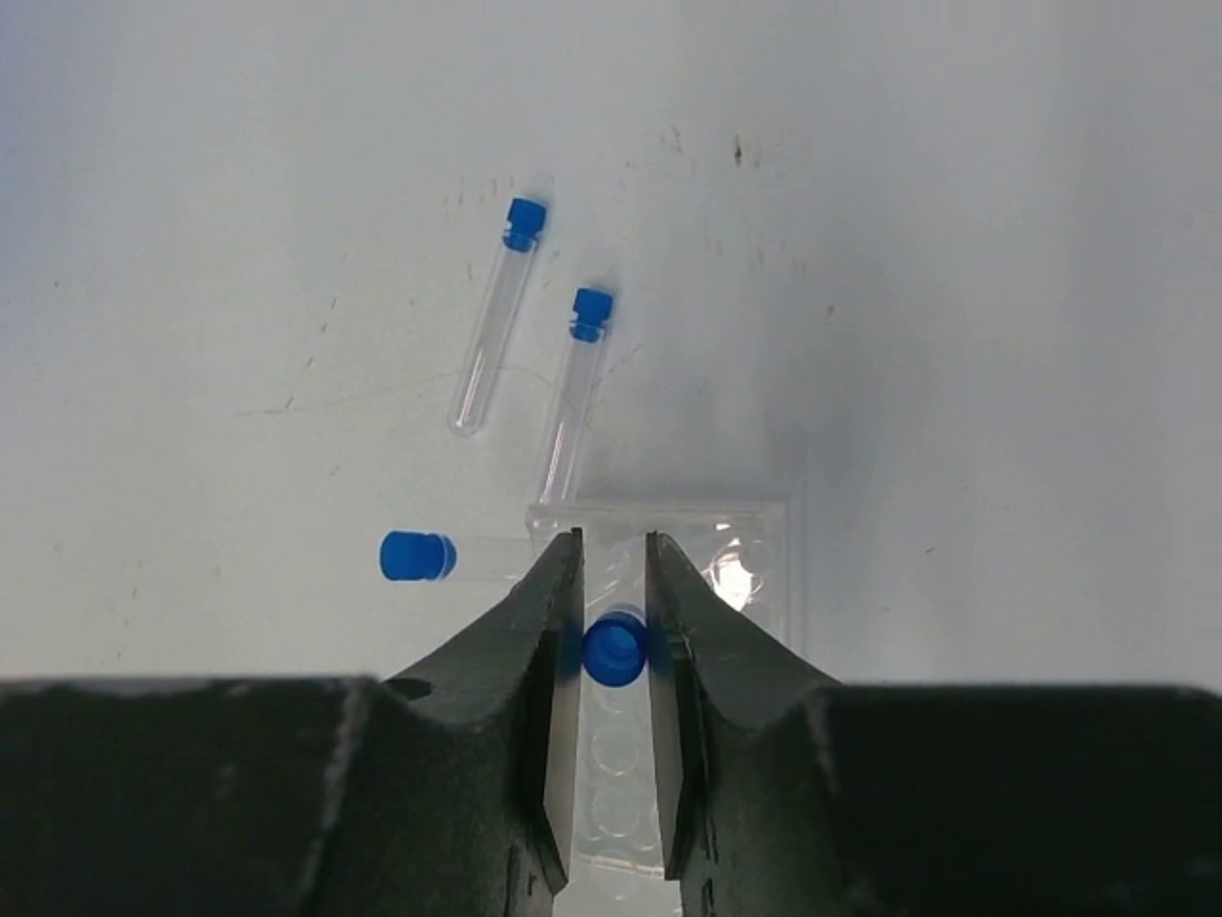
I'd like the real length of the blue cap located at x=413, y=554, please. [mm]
It measures roughly 19 millimeters.

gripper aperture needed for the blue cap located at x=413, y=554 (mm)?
Something like 12 millimeters.

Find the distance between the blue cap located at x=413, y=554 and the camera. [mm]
Roughly 183 millimeters from the viewpoint.

